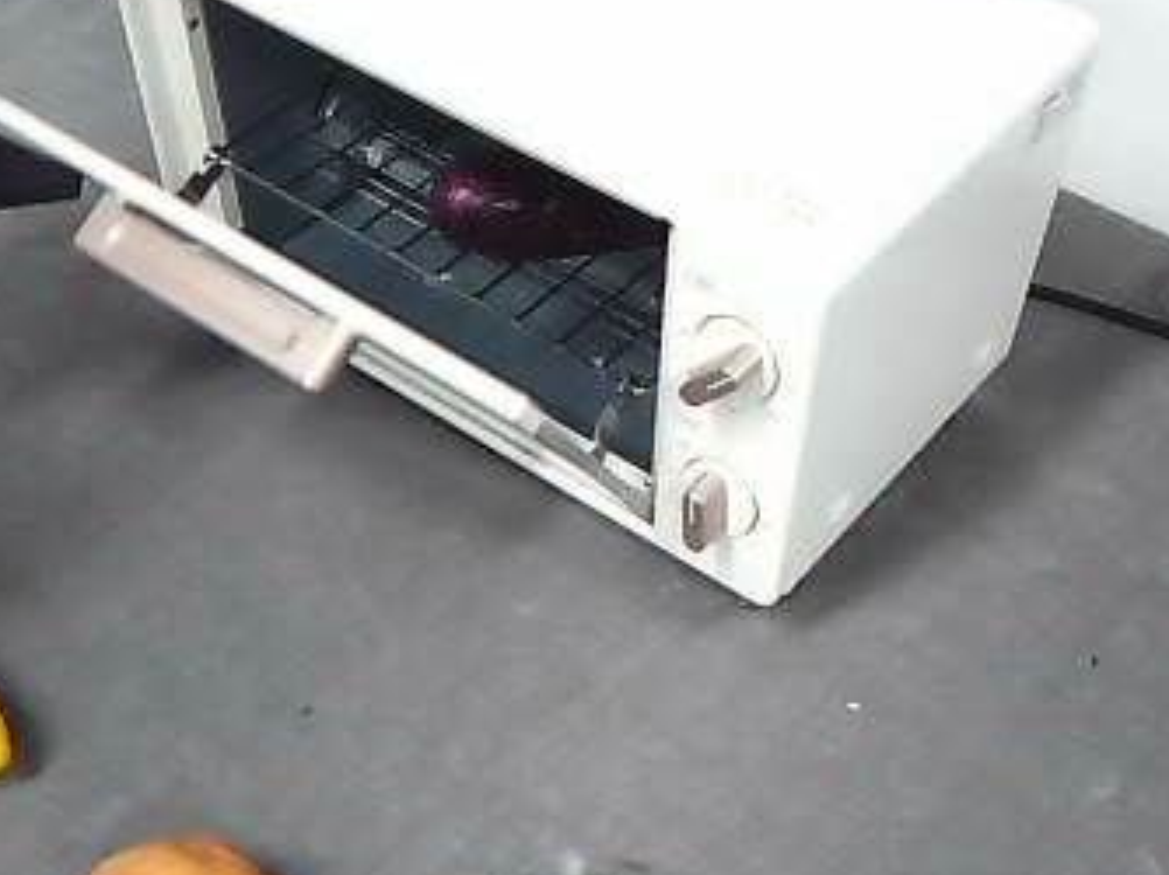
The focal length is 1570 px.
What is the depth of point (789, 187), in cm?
56.0
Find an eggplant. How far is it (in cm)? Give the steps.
Location: (512, 208)
Edges: (436, 179), (615, 251)
Size in the image = √((615 − 436)² + (251 − 179)²) = 193 px
Physical size ≈ 8.6 cm
Depth = focal length × physical size ÷ size in the image = 1570 × 8.6 ÷ 193 = 70.0 cm
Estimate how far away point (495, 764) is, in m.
0.65
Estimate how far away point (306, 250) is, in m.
0.75
